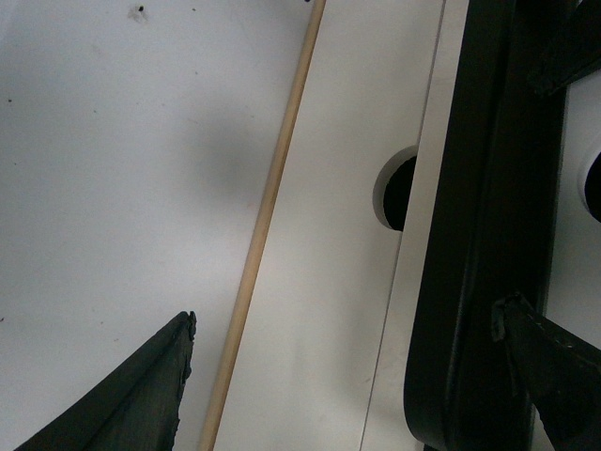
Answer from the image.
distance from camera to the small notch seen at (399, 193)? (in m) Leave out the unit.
0.173
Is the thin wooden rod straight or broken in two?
The visible part of the wooden rod is straight and in one piece.
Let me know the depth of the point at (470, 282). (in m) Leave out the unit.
0.096
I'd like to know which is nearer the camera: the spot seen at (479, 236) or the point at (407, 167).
spot seen at (479, 236)
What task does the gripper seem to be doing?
Possibly reaching for the wooden rod
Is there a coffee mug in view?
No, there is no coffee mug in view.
